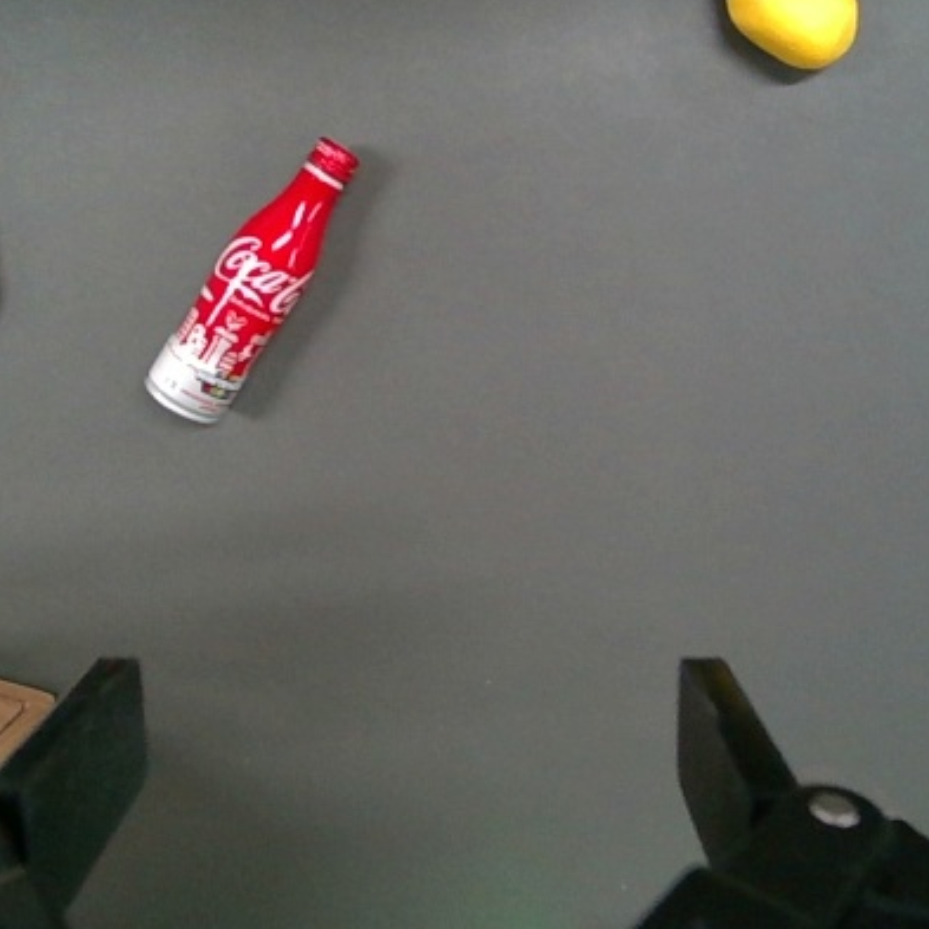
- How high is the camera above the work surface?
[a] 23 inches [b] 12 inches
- [a] 23 inches
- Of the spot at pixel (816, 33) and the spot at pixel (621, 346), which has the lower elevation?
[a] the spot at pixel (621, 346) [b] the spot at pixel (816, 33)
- [a] the spot at pixel (621, 346)
